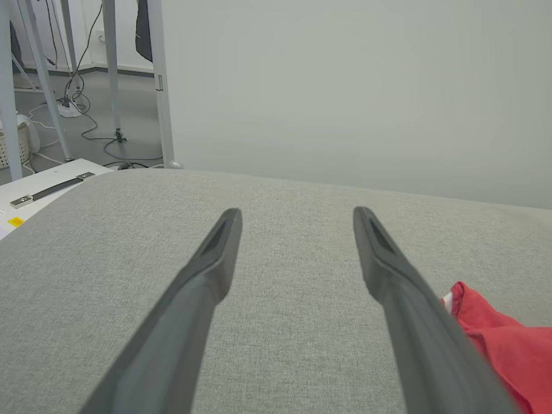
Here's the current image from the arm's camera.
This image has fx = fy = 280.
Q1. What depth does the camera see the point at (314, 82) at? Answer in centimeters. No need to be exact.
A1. It's about 55 cm away.

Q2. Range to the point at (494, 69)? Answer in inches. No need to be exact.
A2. I'd estimate 19 in.

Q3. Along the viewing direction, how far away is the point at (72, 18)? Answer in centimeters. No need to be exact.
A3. It's about 191 cm away.

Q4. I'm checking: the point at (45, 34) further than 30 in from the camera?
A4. Yes

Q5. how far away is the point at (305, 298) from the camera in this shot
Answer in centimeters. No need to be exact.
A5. That's 24 cm.

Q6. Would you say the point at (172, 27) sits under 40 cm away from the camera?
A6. No

